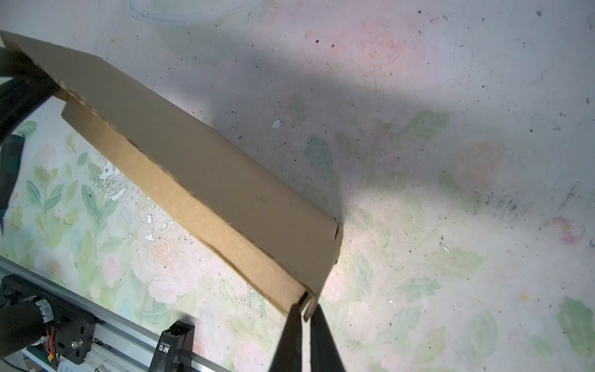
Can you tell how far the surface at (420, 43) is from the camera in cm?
22.7

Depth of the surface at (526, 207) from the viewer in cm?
20.7

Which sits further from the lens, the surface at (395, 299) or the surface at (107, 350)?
surface at (107, 350)

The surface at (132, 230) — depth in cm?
30.9

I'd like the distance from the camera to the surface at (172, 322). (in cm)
29.4

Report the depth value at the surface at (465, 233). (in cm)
21.8

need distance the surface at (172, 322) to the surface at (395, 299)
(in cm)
29.9

